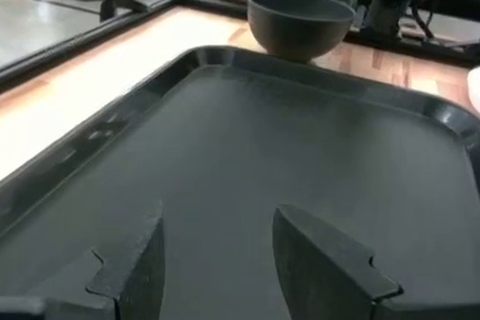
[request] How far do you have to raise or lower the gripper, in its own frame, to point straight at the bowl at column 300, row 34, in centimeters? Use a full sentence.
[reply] Measured in the wrist cam image, the bowl at column 300, row 34's vertical distance from the end effector's aim line is 2.3 cm up.
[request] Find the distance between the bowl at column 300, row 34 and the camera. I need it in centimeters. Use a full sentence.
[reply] Seen from the camera, the bowl at column 300, row 34 lies at a depth of 47.0 cm.
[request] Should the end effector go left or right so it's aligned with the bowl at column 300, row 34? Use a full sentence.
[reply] The bowl at column 300, row 34 is positioned to the gripper's right.
